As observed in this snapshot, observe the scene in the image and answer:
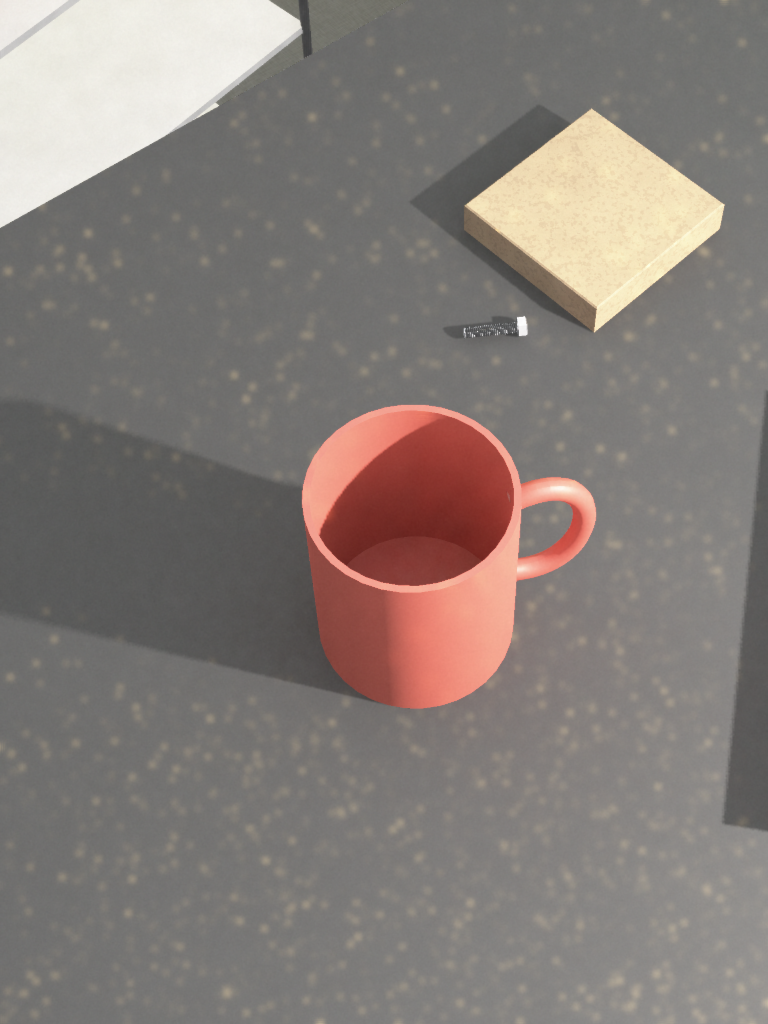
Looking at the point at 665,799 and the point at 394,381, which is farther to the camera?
the point at 394,381

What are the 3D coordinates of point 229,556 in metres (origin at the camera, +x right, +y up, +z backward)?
(-0.073, -0.021, -0.852)

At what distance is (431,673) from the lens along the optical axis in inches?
30.71

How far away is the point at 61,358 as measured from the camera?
0.91 metres

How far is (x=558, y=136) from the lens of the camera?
3.123ft

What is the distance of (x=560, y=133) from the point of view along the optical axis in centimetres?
95.3

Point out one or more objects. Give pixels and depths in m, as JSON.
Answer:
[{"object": "box", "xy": [592, 218], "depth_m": 0.923}, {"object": "bolt", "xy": [498, 329], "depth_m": 0.907}]

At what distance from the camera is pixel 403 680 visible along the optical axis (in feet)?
2.58

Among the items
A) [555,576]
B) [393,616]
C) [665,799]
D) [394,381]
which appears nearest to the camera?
[393,616]

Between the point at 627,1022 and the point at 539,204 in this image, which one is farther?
the point at 539,204

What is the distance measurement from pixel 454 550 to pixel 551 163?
0.23 meters

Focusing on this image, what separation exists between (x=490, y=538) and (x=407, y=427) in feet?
0.25

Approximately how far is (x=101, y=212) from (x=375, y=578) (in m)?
0.27

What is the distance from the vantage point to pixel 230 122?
0.99 m

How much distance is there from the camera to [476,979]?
0.75 meters

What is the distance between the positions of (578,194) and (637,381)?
10.8cm

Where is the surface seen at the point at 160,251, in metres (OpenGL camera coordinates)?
(-0.117, 0.136, -0.947)

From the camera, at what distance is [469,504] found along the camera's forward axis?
809mm
